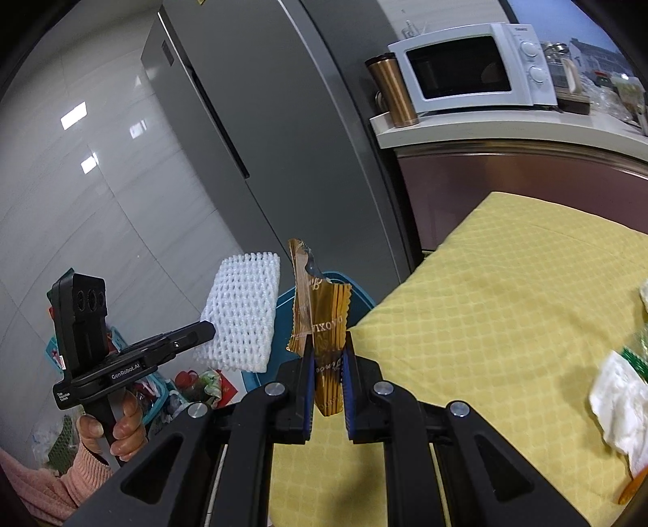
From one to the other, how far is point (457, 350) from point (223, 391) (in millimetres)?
1401

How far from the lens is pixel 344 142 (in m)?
0.517

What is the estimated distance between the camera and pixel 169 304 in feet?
3.628

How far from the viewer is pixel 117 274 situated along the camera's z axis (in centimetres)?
88.5

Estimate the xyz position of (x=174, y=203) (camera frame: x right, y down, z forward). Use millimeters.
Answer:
(-761, -390, 1040)

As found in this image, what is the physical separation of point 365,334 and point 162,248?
1.203 metres

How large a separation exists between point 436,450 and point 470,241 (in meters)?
0.240

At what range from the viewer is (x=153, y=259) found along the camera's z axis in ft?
3.335

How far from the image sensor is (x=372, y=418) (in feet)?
0.224

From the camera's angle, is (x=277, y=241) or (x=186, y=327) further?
(x=277, y=241)

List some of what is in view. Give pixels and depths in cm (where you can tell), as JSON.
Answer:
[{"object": "gold snack wrapper", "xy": [324, 320], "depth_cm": 10.0}, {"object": "yellow tablecloth", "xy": [506, 308], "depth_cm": 16.5}, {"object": "bin", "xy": [357, 292]}]

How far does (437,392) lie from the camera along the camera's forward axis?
0.146m

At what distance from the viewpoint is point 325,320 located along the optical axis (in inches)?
3.94

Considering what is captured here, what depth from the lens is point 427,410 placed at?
6.9cm

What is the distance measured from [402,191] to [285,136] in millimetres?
373

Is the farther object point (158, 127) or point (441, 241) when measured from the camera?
point (158, 127)

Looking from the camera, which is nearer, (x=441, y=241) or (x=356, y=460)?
(x=356, y=460)

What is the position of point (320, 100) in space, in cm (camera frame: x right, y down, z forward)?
(-1.2, -41.3, 46.1)
